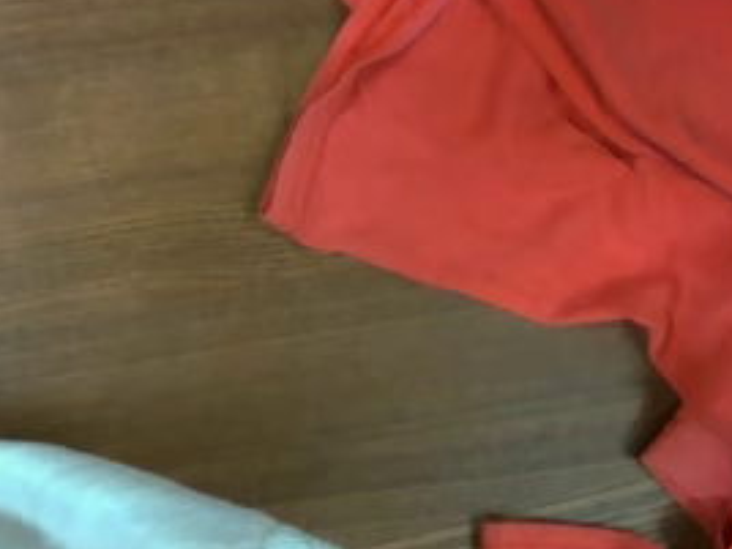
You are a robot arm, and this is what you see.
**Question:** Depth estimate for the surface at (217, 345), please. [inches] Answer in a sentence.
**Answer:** From the lens, the surface at (217, 345) is about 14.5 in away.

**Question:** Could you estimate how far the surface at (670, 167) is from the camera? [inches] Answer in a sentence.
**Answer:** Measured from the camera, the surface at (670, 167) is 14.8 in away.

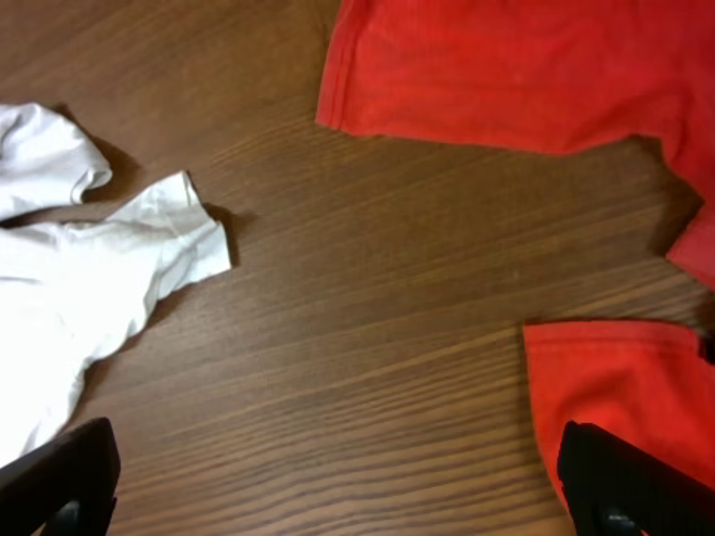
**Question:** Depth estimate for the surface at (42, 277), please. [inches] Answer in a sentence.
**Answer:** From the lens, the surface at (42, 277) is about 12.4 in away.

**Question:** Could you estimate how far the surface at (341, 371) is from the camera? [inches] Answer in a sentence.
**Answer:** Measured from the camera, the surface at (341, 371) is 11.3 in away.

